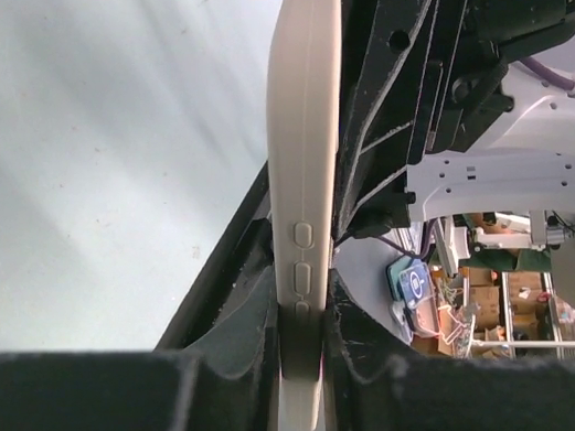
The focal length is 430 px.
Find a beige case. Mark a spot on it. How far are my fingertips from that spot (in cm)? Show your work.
Where the fingertips would meet: at (302, 276), depth ≈ 14.9 cm
Beige case: at (307, 44), depth ≈ 7.7 cm
Forward = object depth - fingertip depth = 7.7 - 14.9 = -7.2 cm
Right of the fingertips ≈ 0.2 cm
Down from the fingertips ≈ -5.0 cm
Distance = √(forward² + right² + down²) = √((-7.2)² + 0.2² + (-5.0)²) = 8.8 cm
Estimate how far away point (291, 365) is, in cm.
12.1
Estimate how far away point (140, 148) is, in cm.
33.5
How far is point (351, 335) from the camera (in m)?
0.087
